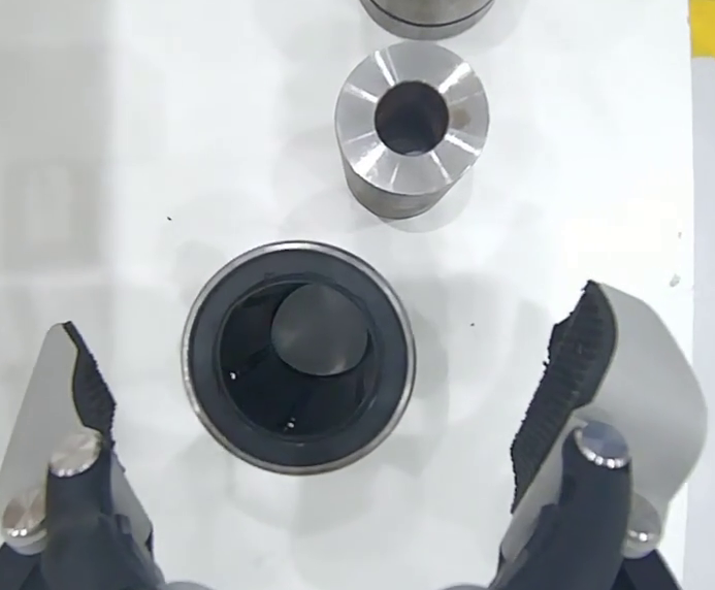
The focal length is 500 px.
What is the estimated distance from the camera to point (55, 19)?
0.564 ft

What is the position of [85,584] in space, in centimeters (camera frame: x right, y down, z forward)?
(-3.9, 4.1, 6.6)

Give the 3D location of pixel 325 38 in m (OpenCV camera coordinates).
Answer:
(-0.012, -0.088, 0.168)

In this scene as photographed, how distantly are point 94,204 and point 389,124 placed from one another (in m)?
0.115

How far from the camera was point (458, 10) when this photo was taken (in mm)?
149

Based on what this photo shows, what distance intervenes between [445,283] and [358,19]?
96 millimetres

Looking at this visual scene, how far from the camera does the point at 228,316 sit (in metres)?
0.102

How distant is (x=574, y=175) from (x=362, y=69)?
8.6cm

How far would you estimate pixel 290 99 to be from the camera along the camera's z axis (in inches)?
6.65

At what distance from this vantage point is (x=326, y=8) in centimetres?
16.8

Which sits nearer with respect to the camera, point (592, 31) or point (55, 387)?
point (55, 387)

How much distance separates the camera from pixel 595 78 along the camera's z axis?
0.163 meters

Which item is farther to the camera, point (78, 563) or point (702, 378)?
point (702, 378)

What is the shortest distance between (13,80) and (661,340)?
0.220m

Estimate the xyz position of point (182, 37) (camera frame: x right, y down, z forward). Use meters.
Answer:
(-0.063, -0.091, 0.170)

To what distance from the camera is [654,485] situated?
83 millimetres

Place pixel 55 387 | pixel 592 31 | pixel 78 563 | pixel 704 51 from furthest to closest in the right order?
1. pixel 704 51
2. pixel 592 31
3. pixel 55 387
4. pixel 78 563

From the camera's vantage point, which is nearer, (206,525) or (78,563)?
(78,563)

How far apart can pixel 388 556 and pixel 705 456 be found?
2.571ft

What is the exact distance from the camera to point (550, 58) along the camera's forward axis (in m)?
0.164

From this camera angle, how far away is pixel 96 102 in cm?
17.2

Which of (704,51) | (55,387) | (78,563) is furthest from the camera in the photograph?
(704,51)

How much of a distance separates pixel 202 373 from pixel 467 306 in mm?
97
